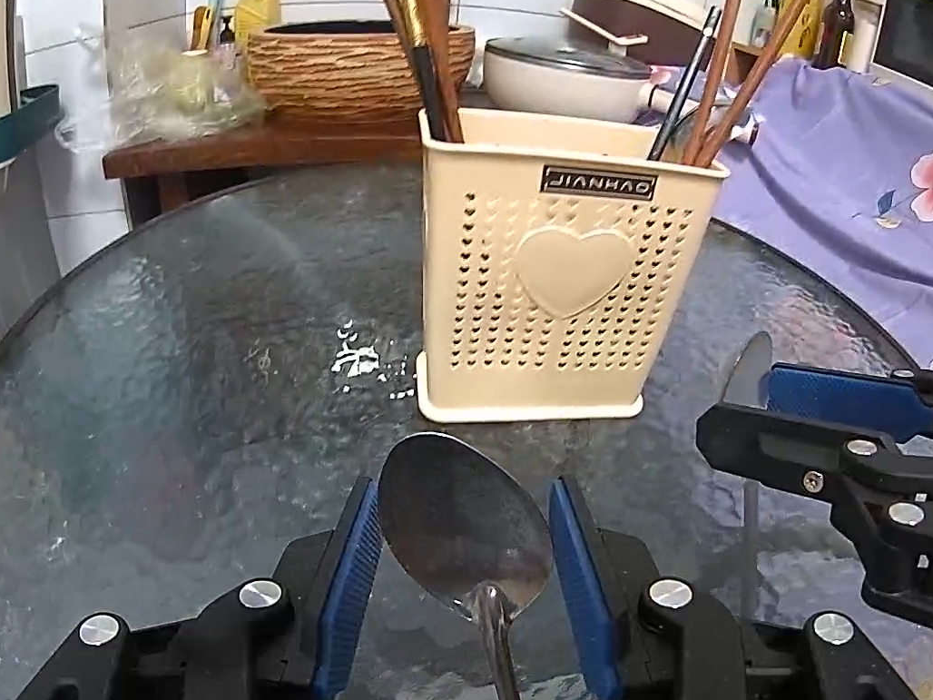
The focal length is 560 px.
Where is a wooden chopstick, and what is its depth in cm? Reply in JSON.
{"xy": [790, 15], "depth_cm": 21.0}
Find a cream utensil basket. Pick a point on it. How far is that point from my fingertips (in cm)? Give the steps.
Where the fingertips would meet: at (468, 491), depth: about 13.1 cm
Cream utensil basket: at (563, 244), depth: about 24.8 cm
Ahead = object depth - fingertip depth = 24.8 - 13.1 = 11.7 cm
Right of the fingertips: about 4.3 cm
Down from the fingertips: about -8.1 cm
Straight-line distance = sqrt(ahead^2 + right^2 + down^2) = sqrt(11.7^2 + 4.3^2 + (-8.1)^2) = 14.9 cm
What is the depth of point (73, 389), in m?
0.297
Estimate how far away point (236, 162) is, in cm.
72.9
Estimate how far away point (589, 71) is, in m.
0.748
